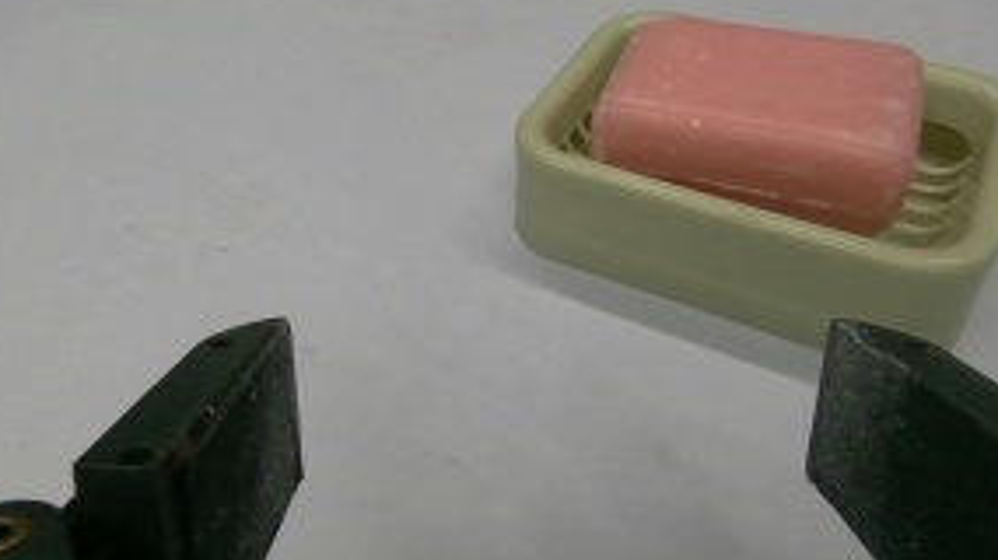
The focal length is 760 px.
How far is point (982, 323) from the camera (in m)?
0.193
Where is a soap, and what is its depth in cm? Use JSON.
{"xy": [758, 117], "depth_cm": 18.1}
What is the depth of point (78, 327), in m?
0.219
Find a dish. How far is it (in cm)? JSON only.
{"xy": [733, 260], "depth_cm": 18.6}
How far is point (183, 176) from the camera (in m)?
0.260
